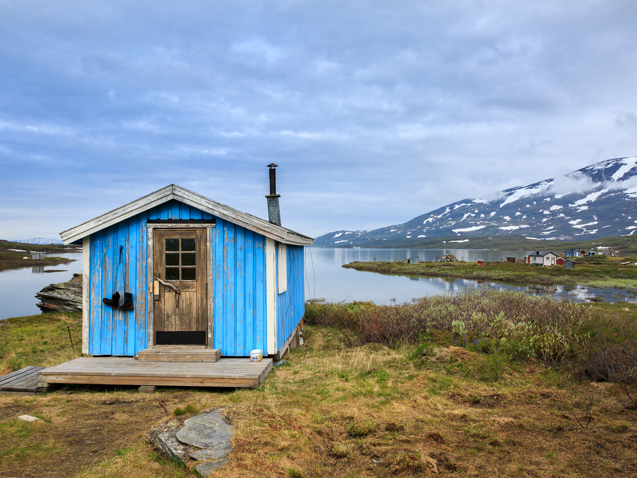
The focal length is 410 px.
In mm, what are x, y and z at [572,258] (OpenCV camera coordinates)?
(40938, 3225, 66977)

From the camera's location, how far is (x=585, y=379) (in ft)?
21.8

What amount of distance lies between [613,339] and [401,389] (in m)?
4.25

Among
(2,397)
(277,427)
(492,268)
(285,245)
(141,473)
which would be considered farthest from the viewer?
(492,268)

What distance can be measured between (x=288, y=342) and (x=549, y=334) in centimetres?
538

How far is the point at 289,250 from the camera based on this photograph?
32.0 ft

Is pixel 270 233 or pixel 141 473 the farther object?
pixel 270 233

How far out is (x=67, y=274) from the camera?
44894 millimetres

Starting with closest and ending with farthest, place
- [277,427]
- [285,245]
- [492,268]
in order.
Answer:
1. [277,427]
2. [285,245]
3. [492,268]

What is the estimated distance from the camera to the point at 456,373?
7.25 metres

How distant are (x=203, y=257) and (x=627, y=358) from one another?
7.09 metres

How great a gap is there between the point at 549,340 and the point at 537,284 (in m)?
36.7

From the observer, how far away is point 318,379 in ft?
23.5

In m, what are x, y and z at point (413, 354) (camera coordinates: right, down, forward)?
(1.92, 2.34, 8.35)

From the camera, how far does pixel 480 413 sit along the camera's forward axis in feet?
18.2

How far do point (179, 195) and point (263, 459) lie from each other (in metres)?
5.13

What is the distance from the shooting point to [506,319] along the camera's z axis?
9136 mm

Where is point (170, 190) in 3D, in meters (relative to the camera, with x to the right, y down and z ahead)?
(-2.78, -0.91, 7.65)

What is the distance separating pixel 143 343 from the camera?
7855 mm

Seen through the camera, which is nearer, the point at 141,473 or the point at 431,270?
the point at 141,473

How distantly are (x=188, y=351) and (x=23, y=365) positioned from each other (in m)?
4.08

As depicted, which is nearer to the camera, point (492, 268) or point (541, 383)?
point (541, 383)

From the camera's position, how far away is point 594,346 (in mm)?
7221
